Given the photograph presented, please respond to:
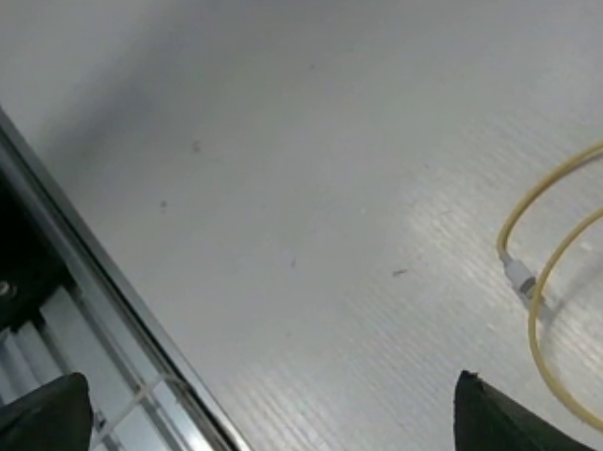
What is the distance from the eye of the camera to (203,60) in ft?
1.59

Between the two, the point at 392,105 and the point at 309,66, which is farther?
the point at 309,66

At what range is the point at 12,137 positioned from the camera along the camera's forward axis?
543mm

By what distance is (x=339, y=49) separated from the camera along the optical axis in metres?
0.43

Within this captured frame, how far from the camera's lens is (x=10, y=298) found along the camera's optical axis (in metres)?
0.45

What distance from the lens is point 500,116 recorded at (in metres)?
0.36

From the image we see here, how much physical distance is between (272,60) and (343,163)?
0.10m

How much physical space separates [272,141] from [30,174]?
191 mm

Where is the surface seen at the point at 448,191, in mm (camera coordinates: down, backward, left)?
(-16, -359, -71)

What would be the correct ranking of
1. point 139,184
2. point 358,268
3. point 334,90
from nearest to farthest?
point 358,268, point 334,90, point 139,184

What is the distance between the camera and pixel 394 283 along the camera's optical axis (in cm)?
34.8

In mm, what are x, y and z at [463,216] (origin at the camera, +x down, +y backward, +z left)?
(-4, -349, -76)

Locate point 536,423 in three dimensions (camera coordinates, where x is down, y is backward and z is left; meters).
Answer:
(0.031, -0.111, -0.036)

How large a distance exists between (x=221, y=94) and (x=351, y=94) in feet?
0.29

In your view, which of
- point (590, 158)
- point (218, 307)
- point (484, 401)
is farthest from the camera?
point (218, 307)

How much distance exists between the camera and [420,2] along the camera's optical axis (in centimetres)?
42.3

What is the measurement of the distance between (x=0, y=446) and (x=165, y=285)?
1.016 ft

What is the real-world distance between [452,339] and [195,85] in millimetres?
247

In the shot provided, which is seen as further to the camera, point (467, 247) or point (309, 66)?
point (309, 66)

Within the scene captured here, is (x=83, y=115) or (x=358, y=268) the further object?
(x=83, y=115)

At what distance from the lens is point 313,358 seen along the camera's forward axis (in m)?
0.35

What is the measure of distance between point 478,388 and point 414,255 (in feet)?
0.73

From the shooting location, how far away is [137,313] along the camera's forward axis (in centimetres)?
41.2
